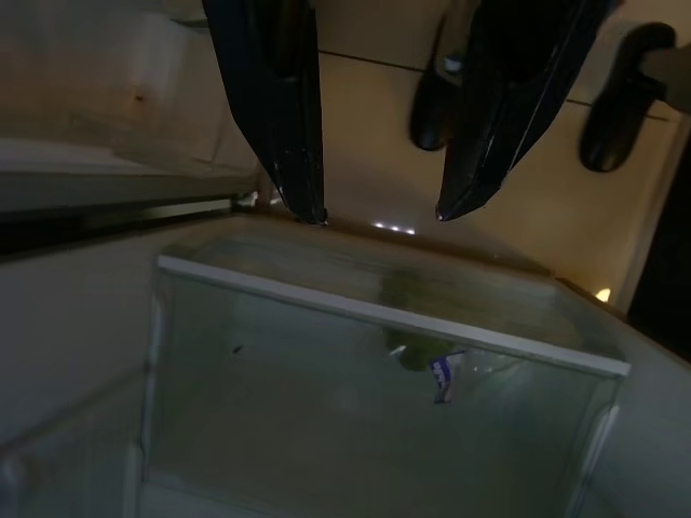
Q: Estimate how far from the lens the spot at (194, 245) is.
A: ~470 mm.
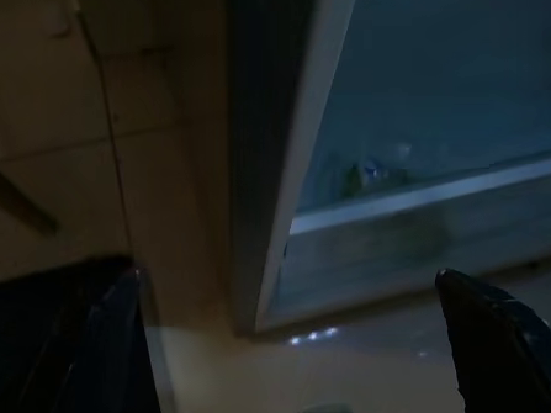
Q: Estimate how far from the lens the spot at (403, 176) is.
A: ~526 mm.
